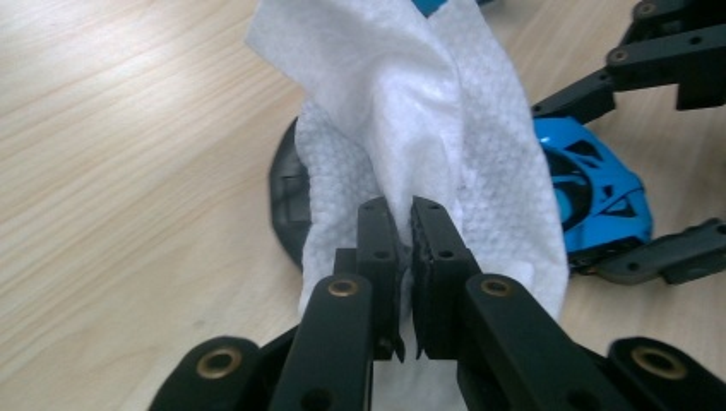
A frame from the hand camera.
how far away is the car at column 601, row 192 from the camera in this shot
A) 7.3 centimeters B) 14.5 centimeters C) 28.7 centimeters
B
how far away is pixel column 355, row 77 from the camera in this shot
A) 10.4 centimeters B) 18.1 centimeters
A
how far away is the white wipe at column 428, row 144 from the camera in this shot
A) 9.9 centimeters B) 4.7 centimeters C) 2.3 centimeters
A
